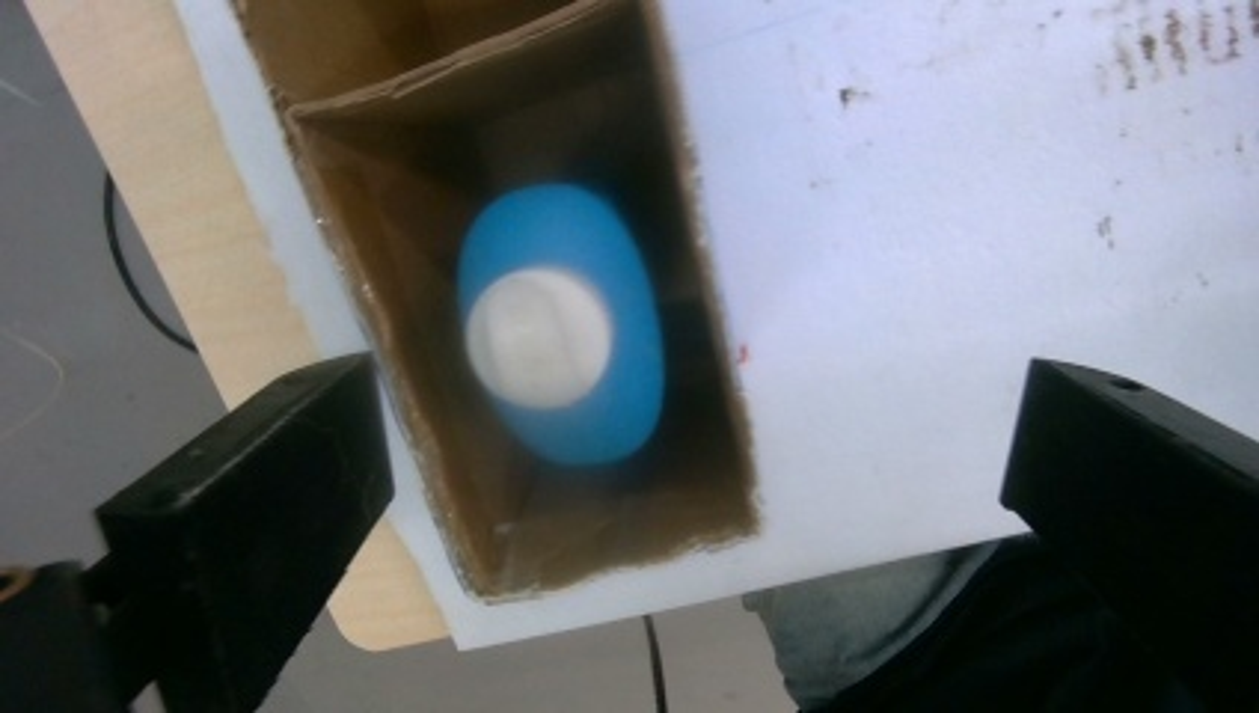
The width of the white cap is 3.2 centimetres.
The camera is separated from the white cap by 13.9 centimetres.
